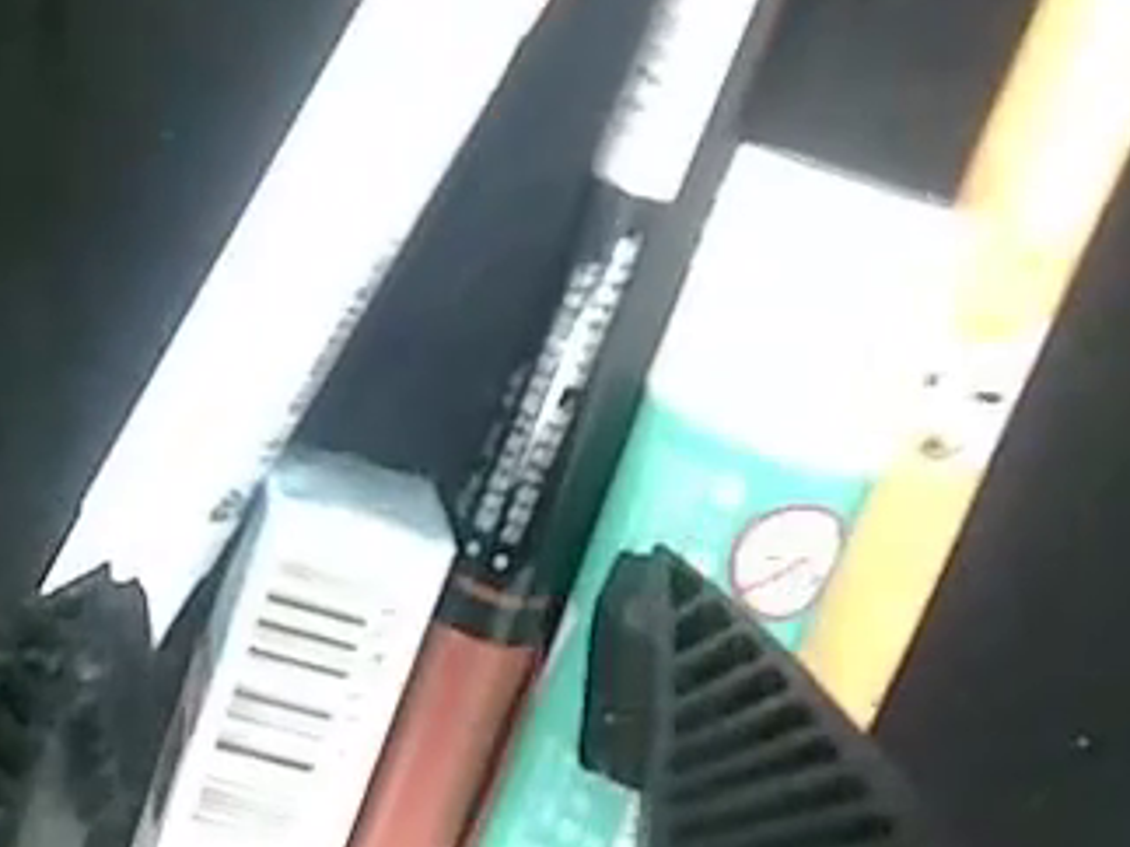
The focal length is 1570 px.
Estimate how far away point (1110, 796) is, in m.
0.162
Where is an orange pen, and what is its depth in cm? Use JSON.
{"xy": [1117, 78], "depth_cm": 12.8}
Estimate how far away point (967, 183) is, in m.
0.136
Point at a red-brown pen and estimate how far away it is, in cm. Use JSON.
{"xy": [592, 411], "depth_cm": 13.7}
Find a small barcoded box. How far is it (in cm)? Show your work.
Location: (260, 796)
Edge pixels: (164, 749), (353, 820)
Span in the image = sqrt((353 - 164)**2 + (820 - 749)**2) = 202 px
Actual span ~ 1.8 cm
Distance = focal length * actual span / span in the image = 1570 * 1.8 / 202 = 14.0 cm
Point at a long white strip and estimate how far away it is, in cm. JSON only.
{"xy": [421, 113], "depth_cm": 12.8}
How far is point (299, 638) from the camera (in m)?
0.133
